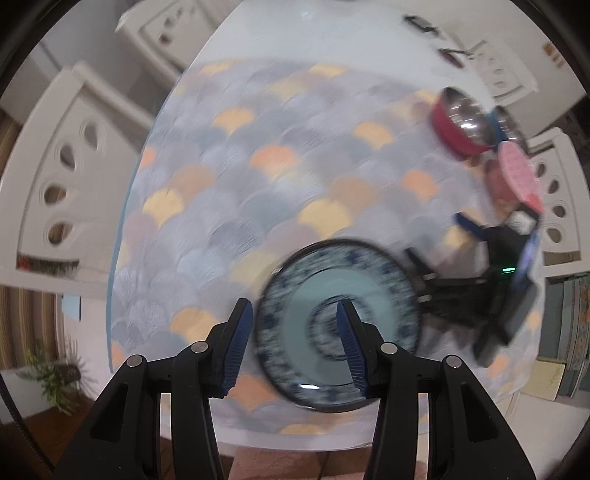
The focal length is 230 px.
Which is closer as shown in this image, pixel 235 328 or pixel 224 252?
pixel 235 328

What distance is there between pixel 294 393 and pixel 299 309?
82mm

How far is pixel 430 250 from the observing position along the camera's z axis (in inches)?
9.30

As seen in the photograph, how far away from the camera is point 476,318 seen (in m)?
0.153

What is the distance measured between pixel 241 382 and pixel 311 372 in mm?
75

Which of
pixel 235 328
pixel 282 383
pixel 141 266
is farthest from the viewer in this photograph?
pixel 141 266

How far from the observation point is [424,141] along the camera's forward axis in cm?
26.4

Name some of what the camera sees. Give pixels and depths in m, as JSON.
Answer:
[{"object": "fan-patterned tablecloth", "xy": [259, 165], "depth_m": 0.244}]

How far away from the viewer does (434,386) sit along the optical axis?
5.4 cm

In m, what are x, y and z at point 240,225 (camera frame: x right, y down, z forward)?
(-0.055, -0.022, 0.231)

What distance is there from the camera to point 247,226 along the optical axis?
0.758 ft

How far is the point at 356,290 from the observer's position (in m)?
0.212

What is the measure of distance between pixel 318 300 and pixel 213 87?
1.072 ft

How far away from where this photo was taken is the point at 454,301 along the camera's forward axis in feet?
0.574

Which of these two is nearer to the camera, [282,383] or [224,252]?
[282,383]

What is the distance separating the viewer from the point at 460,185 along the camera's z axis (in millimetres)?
255

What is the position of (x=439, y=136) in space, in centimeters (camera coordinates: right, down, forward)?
(22.5, -17.2, 26.9)

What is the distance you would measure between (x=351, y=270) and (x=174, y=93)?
0.359 meters
